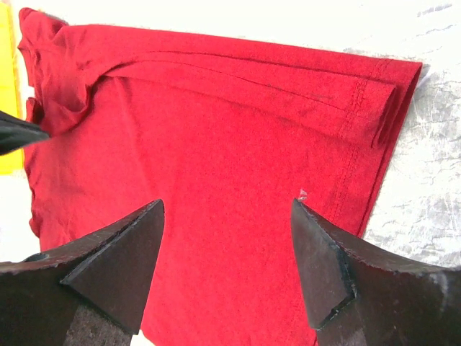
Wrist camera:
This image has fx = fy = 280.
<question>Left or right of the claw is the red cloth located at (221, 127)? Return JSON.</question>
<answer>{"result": "left"}</answer>
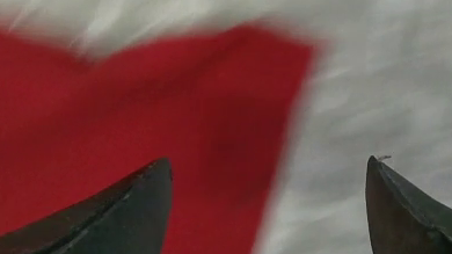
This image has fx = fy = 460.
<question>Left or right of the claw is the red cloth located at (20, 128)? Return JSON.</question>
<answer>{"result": "left"}</answer>
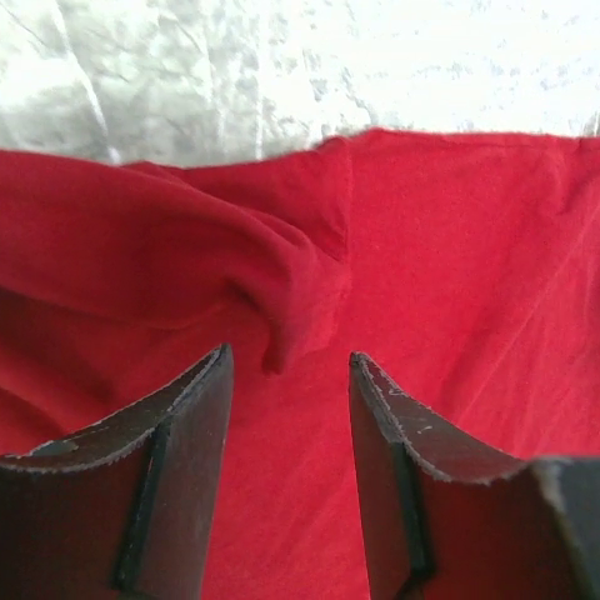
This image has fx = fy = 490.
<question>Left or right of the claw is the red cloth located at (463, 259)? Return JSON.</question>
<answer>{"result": "right"}</answer>
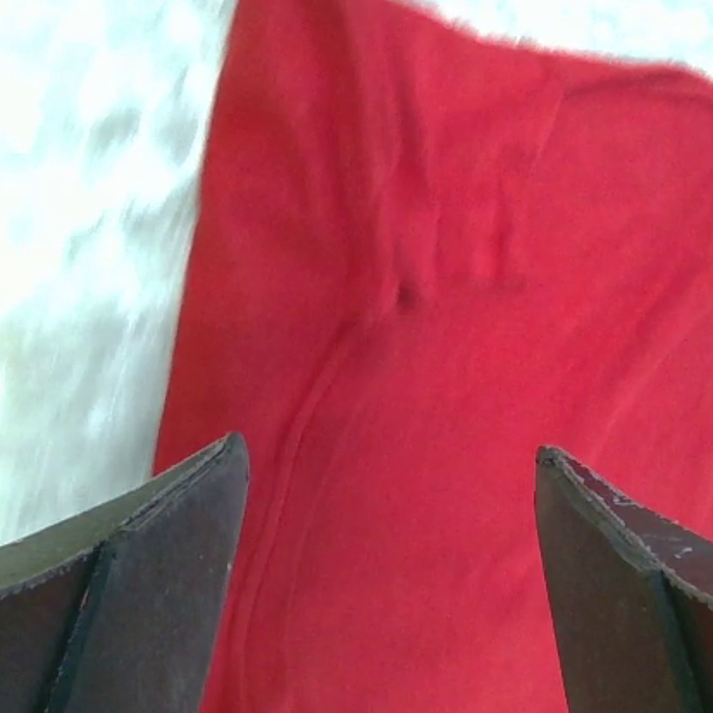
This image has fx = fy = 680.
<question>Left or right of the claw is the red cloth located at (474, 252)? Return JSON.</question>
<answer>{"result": "right"}</answer>
